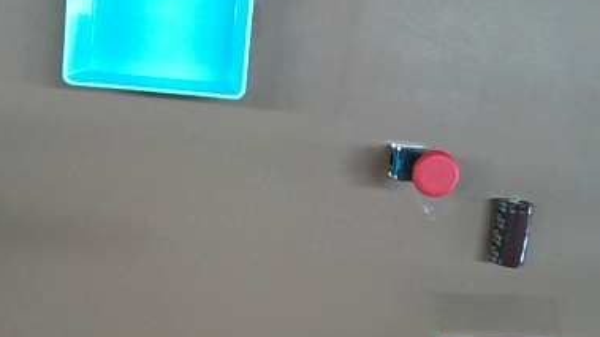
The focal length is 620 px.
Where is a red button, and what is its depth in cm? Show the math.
Pixel: (436, 168)
Edge pixels: (412, 174), (459, 174)
Size in the image = 459 - 412 = 47 px
Real size: about 3.9 cm
Distance = focal length * real size / size in the image = 620 * 3.9 / 47 = 51.4 cm
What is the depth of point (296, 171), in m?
0.576
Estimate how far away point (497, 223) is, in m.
0.590
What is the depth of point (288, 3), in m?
0.549
